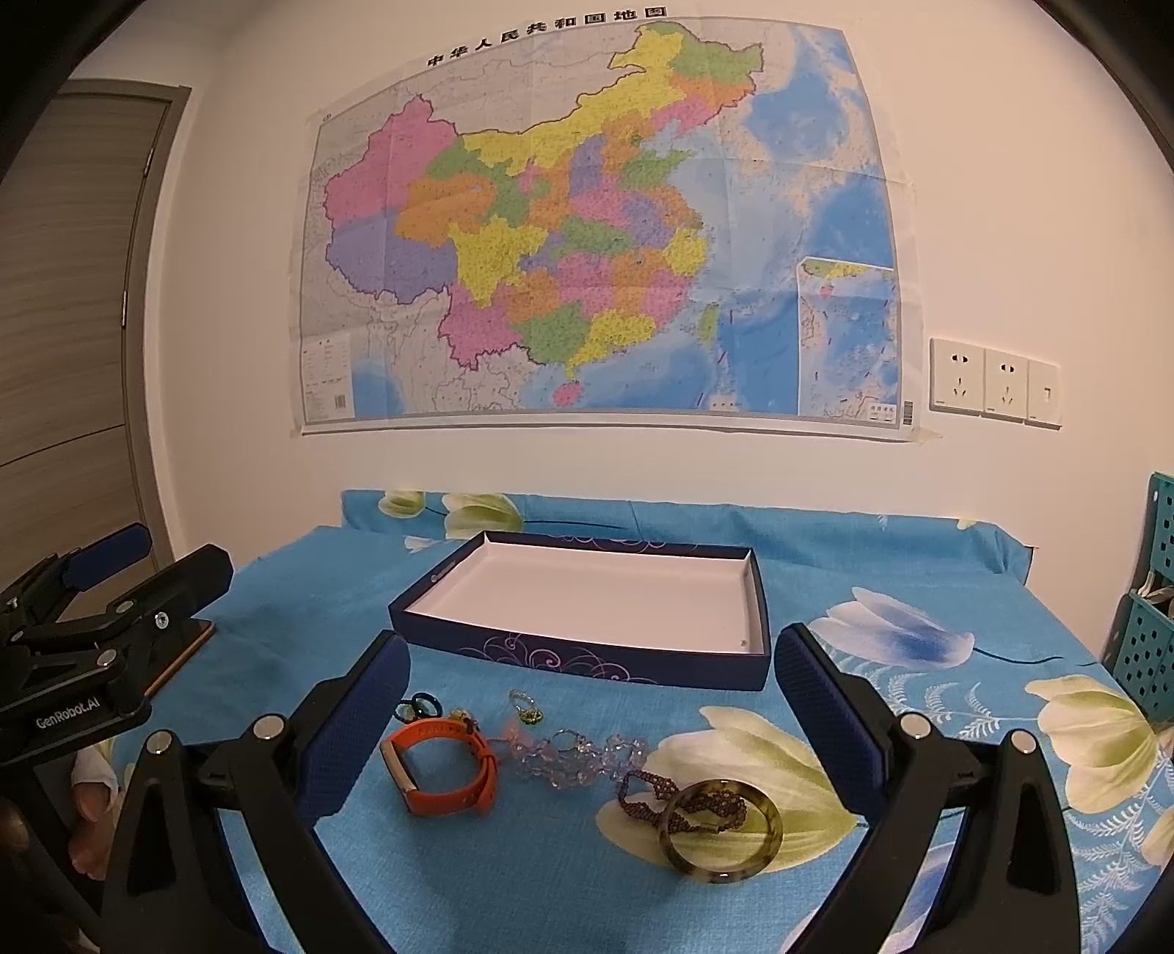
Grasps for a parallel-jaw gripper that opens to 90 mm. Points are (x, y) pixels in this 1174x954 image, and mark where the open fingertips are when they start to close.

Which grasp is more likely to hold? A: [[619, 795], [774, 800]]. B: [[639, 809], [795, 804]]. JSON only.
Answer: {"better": "B", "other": "slips"}

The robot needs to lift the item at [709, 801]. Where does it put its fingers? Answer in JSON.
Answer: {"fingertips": [[673, 898], [733, 768]]}

